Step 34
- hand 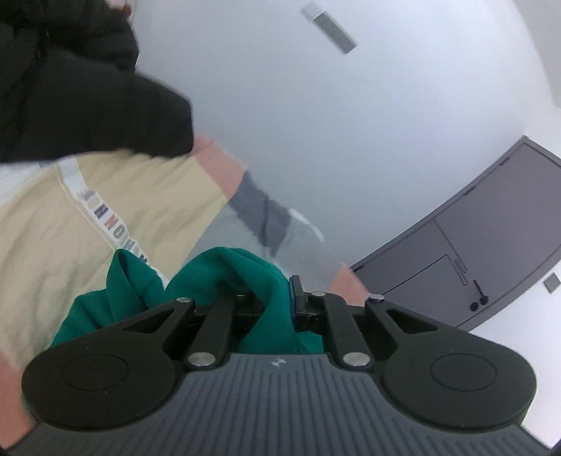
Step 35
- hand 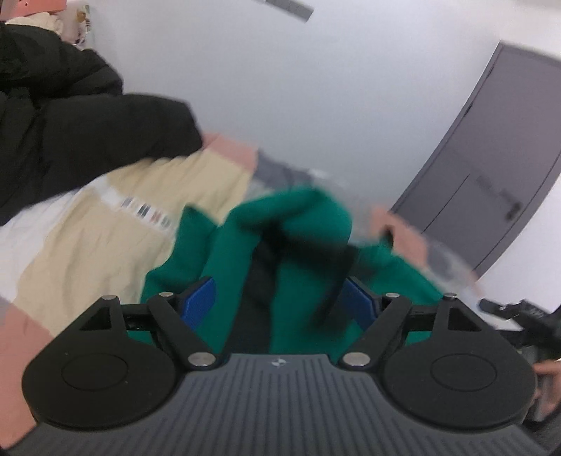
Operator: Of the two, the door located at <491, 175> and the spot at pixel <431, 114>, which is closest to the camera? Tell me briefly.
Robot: the door located at <491, 175>
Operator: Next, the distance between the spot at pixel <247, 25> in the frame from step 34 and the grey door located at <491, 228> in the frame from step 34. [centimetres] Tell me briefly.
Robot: About 182 cm, straight-line.
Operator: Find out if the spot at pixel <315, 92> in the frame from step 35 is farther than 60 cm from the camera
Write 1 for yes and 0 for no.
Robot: 1
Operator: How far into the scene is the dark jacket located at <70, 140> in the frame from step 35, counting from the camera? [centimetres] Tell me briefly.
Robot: 28 cm, roughly.
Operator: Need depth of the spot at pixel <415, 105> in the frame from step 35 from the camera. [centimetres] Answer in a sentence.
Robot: The spot at pixel <415, 105> in the frame from step 35 sits about 145 cm away.
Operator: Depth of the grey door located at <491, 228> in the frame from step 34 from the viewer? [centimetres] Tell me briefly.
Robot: Looks like 124 cm.
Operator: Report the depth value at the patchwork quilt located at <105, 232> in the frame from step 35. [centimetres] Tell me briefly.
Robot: Approximately 27 cm.
